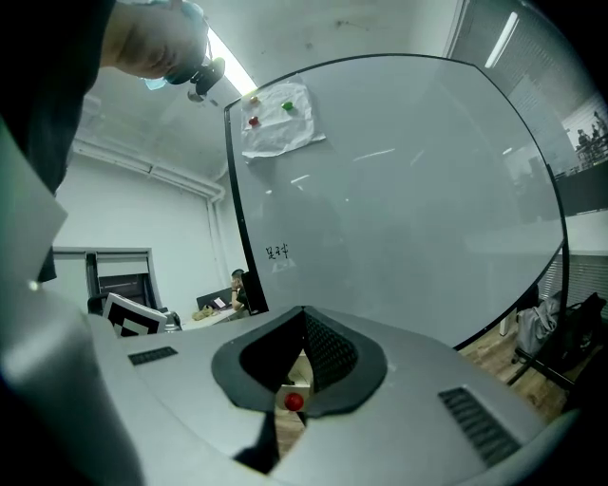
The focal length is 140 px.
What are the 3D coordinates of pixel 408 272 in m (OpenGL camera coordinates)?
(0.195, -0.061, -0.233)

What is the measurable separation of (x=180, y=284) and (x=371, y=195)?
7.816ft

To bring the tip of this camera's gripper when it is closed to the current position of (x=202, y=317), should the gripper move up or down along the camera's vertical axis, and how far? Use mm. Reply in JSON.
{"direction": "down", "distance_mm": 875}

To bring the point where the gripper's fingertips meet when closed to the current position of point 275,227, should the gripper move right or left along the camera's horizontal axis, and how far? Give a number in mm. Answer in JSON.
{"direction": "left", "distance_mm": 52}

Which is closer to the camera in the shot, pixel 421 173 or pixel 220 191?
pixel 421 173

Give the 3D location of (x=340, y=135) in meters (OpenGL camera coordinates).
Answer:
(0.079, 0.231, -0.267)

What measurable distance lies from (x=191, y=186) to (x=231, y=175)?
2578mm

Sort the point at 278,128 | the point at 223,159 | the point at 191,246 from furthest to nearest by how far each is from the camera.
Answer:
the point at 223,159 → the point at 191,246 → the point at 278,128

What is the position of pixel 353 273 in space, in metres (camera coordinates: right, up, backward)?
(0.092, -0.062, -0.256)

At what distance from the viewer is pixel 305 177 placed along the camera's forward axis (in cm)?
28.2

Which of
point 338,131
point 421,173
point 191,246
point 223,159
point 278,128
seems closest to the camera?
point 421,173

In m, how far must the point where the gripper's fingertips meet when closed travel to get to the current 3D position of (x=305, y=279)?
0.170

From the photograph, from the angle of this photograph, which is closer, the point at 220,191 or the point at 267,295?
the point at 267,295

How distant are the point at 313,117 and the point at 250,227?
0.302 m

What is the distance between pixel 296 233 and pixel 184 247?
2404 mm

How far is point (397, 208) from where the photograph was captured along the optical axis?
0.790ft

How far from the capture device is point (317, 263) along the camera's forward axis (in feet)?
0.889

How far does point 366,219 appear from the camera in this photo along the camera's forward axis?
254 mm

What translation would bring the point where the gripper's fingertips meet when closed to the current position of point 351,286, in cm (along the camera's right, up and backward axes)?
(9.4, -3.2, -14.9)

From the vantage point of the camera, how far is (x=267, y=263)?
0.964 feet

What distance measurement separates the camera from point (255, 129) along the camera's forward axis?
31.7 centimetres

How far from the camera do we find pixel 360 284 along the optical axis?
9.92 inches

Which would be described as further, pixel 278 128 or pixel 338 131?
pixel 278 128

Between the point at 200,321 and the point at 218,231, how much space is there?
1.720m

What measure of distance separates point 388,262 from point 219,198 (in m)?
3.109

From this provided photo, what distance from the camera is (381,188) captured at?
0.815 feet

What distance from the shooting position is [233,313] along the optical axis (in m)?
1.532
